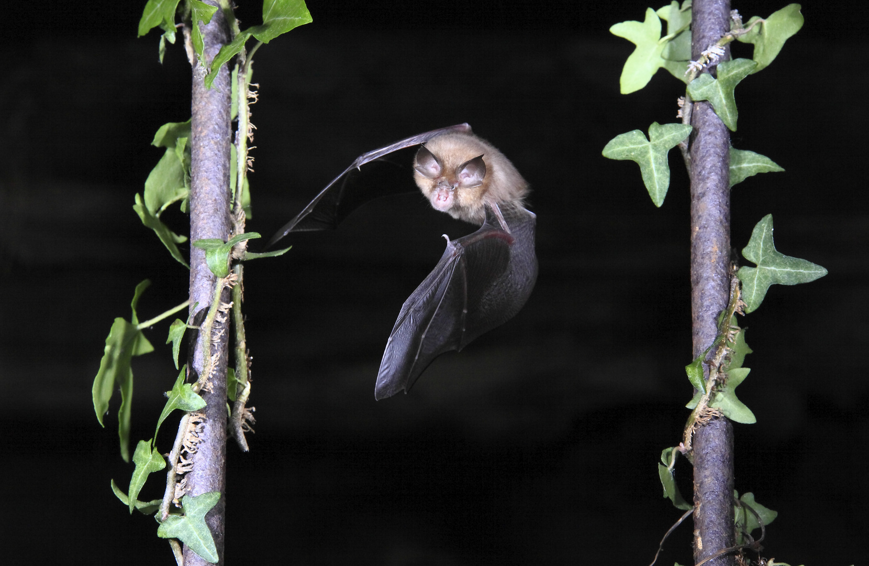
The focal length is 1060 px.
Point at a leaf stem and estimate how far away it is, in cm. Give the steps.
Pixel: (163, 316)
Endpoints: (135, 328), (189, 302)
Apparent span = √((189 - 135)² + (328 - 302)²) = 60 px
Physical span ≈ 2.4 cm
Distance from the camera = focal length · physical span / apparent span = 1060 · 2.4 / 60 = 42.4 cm
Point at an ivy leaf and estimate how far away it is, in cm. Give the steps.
Pixel: (121, 369)
Endpoints: (121, 456), (140, 283)
Apparent span = √((140 - 121)² + (456 - 283)²) = 174 px
Physical span ≈ 7.1 cm
Distance from the camera = focal length · physical span / apparent span = 1060 · 7.1 / 174 = 43.3 cm
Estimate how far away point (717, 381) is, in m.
0.389
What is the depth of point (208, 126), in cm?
41.1
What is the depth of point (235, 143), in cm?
42.8
